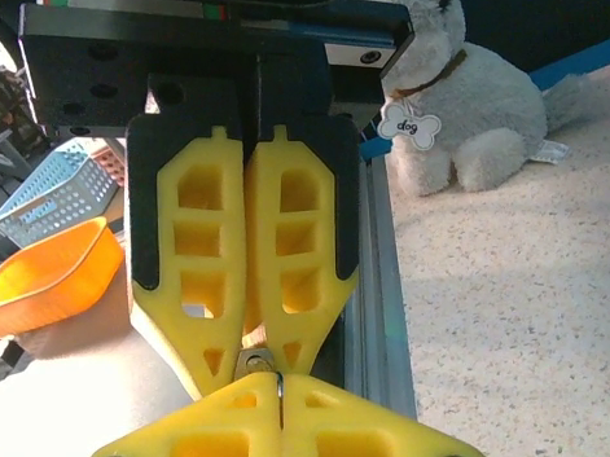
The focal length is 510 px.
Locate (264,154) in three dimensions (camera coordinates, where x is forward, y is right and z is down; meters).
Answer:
(0.116, -0.009, -0.017)

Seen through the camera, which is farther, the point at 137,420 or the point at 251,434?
the point at 137,420

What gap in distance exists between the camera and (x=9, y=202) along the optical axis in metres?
0.88

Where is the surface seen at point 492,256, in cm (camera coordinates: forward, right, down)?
(42.9, 15.5, 2.3)

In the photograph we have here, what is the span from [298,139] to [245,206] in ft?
0.07

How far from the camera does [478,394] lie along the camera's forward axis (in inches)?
13.49

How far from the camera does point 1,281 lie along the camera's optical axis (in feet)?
2.59

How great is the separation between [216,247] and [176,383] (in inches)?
16.60

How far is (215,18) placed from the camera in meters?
0.12

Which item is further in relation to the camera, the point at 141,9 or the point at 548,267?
the point at 548,267

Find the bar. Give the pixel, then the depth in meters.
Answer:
(257, 359), 0.116 meters

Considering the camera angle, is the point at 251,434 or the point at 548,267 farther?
the point at 548,267

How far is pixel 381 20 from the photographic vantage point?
0.449 feet

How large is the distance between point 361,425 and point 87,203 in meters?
0.83

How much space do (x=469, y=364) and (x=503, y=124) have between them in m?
0.22

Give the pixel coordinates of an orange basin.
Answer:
(45, 280)

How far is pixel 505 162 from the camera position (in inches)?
18.68

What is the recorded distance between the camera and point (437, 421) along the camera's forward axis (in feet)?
1.12

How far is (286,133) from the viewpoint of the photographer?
0.386 ft
